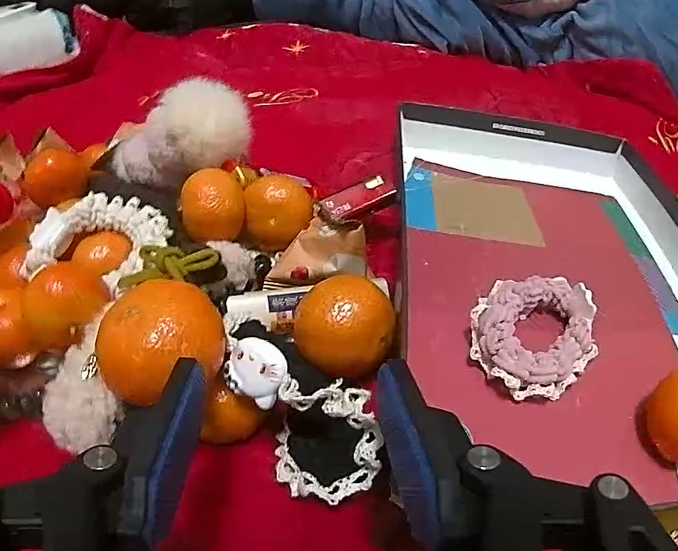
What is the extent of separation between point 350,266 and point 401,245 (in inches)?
0.98

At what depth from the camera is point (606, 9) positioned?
1.629 ft

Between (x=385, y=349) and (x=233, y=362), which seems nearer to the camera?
(x=233, y=362)

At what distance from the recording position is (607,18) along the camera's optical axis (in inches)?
19.58

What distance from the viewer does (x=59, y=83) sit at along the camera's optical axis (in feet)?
1.470

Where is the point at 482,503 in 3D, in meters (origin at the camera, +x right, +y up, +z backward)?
(0.027, -0.041, -0.073)

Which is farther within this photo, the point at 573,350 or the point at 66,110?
the point at 66,110

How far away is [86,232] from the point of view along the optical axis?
0.664 ft

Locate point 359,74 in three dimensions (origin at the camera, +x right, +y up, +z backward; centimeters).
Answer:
(2.9, 23.6, -50.6)

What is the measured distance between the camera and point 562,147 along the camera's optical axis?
347 mm

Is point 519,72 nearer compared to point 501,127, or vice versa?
point 501,127

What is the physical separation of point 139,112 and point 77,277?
301mm

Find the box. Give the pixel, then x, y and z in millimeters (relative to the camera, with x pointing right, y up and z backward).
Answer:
(514, 243), at (107, 18, -263)

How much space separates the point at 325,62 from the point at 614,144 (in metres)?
0.362

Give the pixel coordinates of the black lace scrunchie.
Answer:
[325,436]

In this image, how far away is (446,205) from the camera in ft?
0.946

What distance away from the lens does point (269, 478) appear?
0.149 metres

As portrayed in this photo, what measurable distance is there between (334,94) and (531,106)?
223 millimetres

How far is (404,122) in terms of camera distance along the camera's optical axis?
350 millimetres
